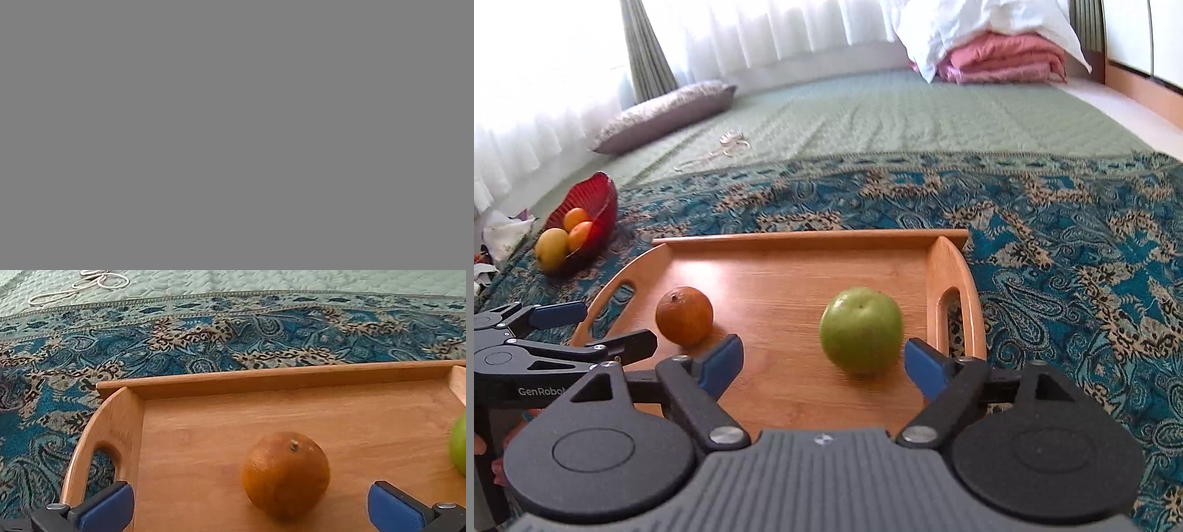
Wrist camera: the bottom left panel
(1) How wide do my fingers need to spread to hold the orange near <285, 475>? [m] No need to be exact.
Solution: ~0.05m
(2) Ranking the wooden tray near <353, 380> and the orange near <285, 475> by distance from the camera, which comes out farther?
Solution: The wooden tray
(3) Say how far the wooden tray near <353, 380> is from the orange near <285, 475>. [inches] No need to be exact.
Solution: ~7in
